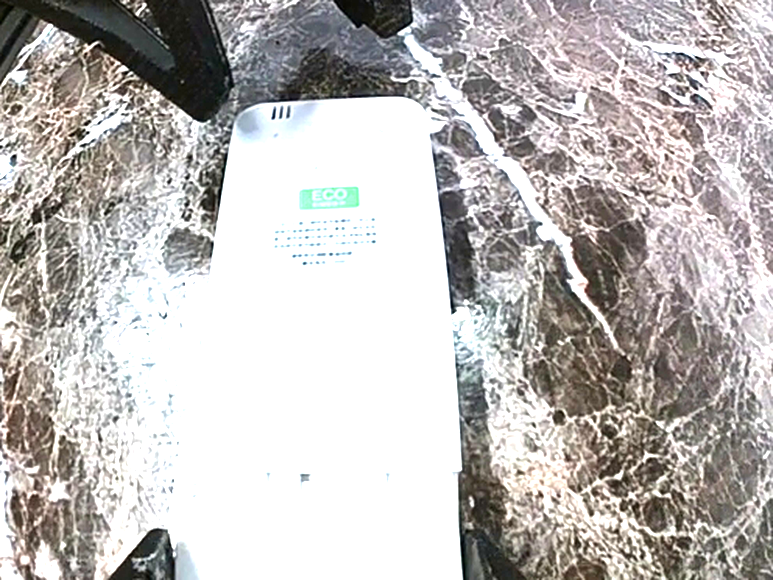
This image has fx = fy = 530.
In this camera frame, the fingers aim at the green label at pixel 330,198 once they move up.
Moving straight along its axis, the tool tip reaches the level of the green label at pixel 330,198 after 0.06 meters.
